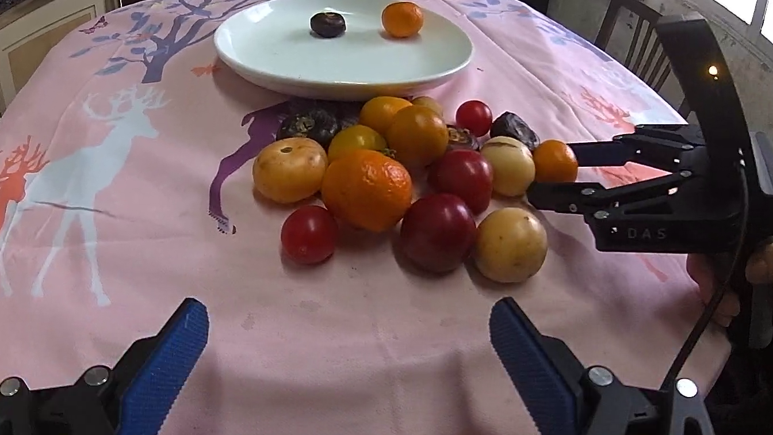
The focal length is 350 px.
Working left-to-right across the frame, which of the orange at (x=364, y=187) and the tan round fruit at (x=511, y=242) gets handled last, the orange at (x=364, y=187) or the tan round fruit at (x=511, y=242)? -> the tan round fruit
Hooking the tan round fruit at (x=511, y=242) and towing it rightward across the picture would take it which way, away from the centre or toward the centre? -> away from the centre
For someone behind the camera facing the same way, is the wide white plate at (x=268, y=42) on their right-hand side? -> no
